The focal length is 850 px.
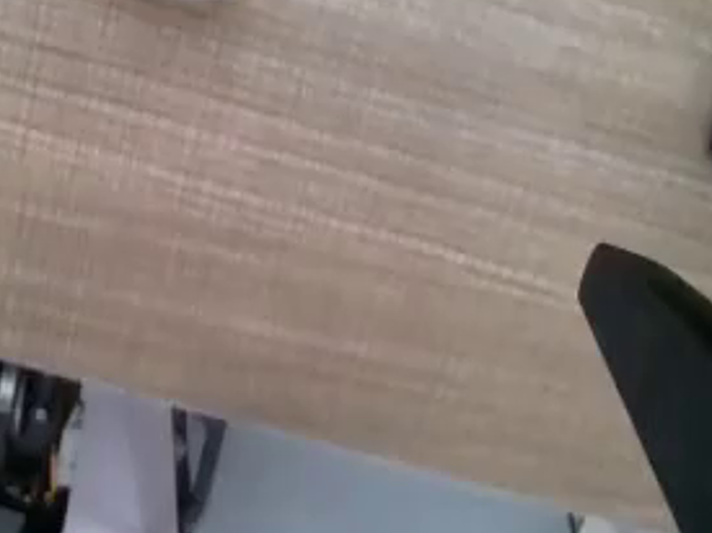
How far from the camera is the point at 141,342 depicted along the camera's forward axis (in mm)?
244

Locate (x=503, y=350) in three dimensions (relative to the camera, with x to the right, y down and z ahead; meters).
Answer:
(0.041, 0.025, 0.258)

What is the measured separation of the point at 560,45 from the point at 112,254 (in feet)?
0.435

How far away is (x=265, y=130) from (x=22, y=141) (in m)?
0.068

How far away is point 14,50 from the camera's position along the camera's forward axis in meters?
0.221

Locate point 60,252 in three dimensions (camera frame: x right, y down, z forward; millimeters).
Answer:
(-85, -5, 235)

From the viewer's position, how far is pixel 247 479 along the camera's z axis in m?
1.093

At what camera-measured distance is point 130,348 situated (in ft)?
0.801

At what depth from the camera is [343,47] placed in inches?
9.14

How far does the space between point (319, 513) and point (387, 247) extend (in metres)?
0.935

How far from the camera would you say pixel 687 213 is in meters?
0.254

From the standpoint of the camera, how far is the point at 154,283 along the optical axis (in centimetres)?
24.1

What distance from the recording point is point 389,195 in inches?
9.56

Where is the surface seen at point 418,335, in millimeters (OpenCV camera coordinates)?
(17, 20, 254)

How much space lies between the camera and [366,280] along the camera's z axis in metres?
0.248

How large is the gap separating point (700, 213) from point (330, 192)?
0.100 m

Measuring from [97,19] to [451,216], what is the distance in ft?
0.364

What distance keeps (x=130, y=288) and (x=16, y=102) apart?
0.202ft
